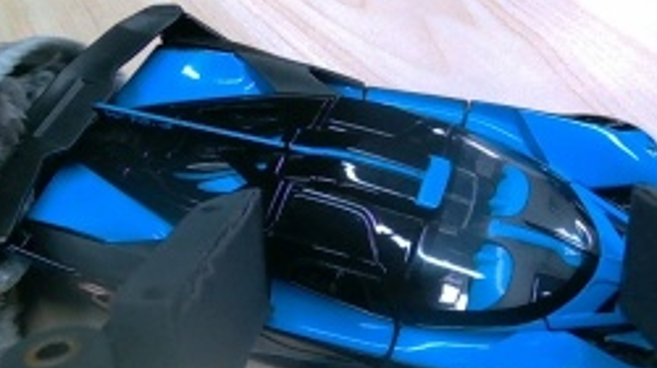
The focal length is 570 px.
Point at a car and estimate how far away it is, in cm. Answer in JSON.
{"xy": [445, 201], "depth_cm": 10.3}
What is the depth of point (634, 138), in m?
0.118
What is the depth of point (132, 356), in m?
0.062
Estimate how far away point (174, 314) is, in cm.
6.1
